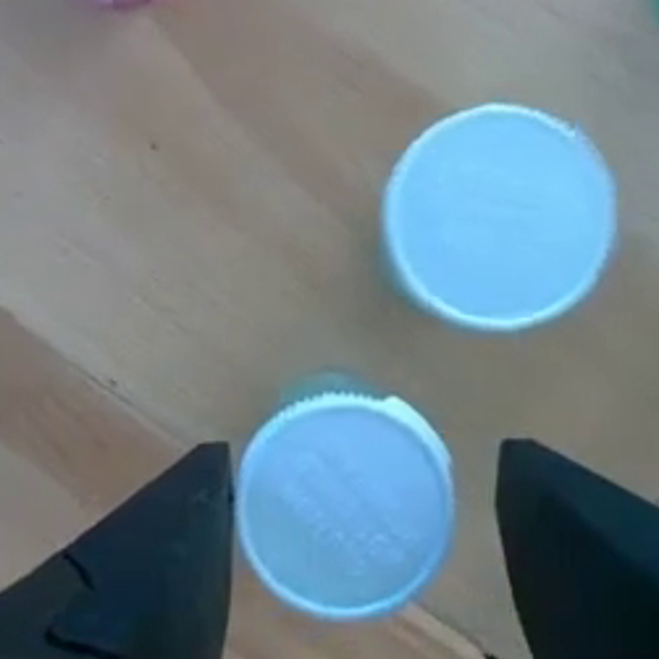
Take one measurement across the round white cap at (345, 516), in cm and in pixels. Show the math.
Real span ~ 2.6 cm
Edge pixels: (345, 395), (345, 618)
Span in the image = 618 - 395 = 223 px
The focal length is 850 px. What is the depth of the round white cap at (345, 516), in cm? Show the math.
Distance = focal length * real span / span in the image = 850 * 2.6 / 223 = 9.9 cm
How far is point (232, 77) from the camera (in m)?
0.161
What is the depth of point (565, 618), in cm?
8.6
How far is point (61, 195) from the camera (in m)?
0.163
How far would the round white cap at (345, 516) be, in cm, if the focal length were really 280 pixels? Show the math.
Distance = focal length * real span / span in the image = 280 * 2.6 / 223 = 3.3 cm
